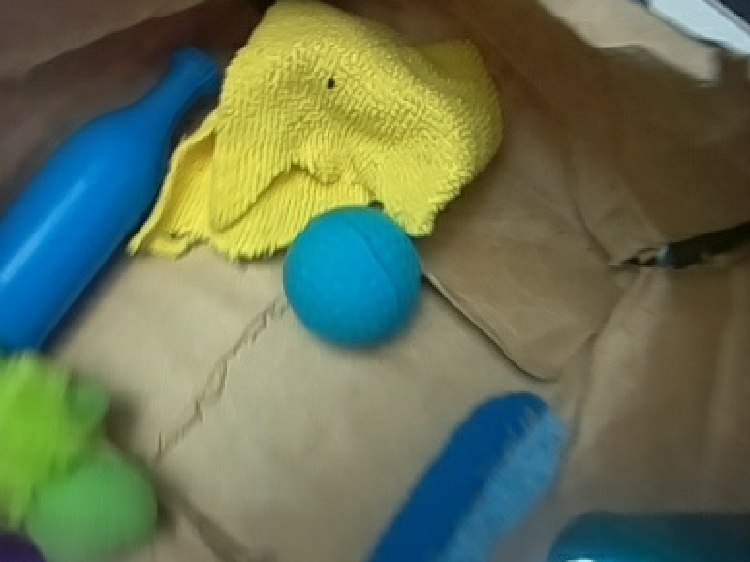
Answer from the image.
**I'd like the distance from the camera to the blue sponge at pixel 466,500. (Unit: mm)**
182 mm

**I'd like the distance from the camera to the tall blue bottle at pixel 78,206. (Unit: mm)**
193 mm

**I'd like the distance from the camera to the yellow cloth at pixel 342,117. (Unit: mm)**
192 mm

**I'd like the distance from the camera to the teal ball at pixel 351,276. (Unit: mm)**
175 mm

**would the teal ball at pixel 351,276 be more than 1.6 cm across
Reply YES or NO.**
YES

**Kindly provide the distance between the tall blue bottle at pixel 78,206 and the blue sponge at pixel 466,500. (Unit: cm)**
14.4 cm

